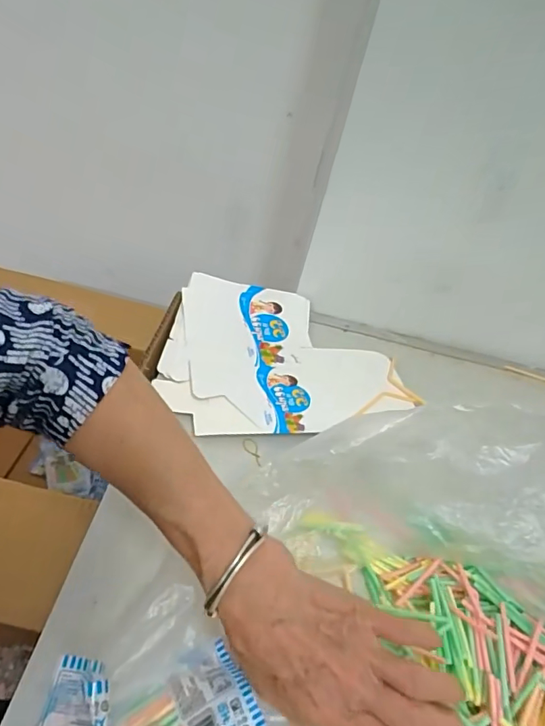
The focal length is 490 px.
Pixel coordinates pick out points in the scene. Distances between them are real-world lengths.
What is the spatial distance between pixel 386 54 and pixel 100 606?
2.097ft

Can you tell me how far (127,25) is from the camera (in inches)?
34.79

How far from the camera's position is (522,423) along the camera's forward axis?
354 millimetres

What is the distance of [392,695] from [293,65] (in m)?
1.019

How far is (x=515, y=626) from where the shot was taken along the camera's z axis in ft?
1.208

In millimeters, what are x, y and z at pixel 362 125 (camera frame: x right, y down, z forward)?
(125, -327, 669)

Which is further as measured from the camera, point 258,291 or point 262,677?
point 258,291

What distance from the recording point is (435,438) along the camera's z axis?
0.366 meters

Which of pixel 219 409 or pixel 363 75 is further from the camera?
pixel 363 75

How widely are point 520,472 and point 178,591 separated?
0.270m

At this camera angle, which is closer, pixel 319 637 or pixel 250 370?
pixel 319 637

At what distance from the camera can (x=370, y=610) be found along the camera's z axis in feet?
0.987

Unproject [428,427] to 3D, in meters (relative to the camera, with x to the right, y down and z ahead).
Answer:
(0.117, 0.049, 0.364)

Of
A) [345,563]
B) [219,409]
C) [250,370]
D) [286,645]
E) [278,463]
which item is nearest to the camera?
[286,645]

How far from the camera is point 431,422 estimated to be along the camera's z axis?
1.192 feet

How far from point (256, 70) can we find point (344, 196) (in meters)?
0.379

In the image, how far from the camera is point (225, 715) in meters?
0.291

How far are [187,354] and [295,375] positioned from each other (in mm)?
127

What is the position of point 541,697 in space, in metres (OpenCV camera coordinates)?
(0.181, 0.226, 0.326)

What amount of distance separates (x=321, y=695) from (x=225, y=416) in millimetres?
264

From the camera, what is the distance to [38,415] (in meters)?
0.302

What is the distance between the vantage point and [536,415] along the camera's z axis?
349 millimetres

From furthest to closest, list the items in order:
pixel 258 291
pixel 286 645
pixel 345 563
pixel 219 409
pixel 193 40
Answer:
pixel 193 40, pixel 258 291, pixel 219 409, pixel 345 563, pixel 286 645
